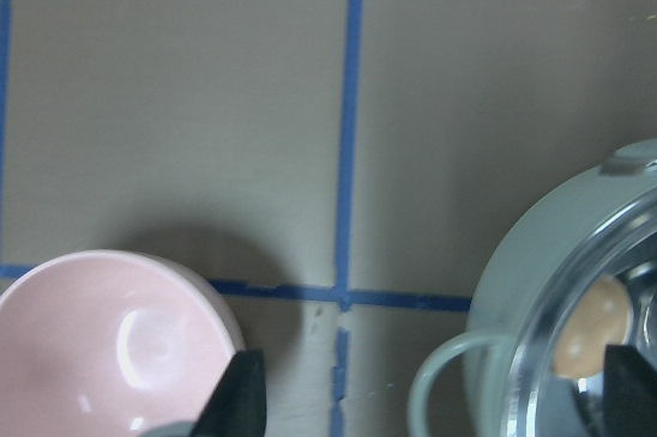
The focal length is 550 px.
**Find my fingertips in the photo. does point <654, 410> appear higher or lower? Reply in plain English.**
In the photo, point <654, 410> appears lower than the fingertips.

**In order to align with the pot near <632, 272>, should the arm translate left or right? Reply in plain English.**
The pot near <632, 272> lies to the gripper's right.

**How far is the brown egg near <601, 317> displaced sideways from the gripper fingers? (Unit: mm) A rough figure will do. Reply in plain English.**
To line the gripper up with the brown egg near <601, 317>, it needs to move 98 mm right.

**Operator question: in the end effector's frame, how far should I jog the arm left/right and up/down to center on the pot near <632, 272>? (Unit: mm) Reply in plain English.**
To line the gripper up with the pot near <632, 272> in its own frame, it should move 127 mm right and 21 mm down.

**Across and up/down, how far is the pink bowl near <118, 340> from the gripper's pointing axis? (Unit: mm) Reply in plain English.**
In the end effector's frame, pointing the fingers straight at the pink bowl near <118, 340> calls for a shift of 189 mm left and 80 mm down.

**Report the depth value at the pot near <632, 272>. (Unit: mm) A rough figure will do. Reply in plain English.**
The scene depth at the pot near <632, 272> is 316 mm.

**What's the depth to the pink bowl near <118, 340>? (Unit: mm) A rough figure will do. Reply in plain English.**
The range from the camera to the pink bowl near <118, 340> is 363 mm.

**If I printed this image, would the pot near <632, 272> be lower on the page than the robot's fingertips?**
No.

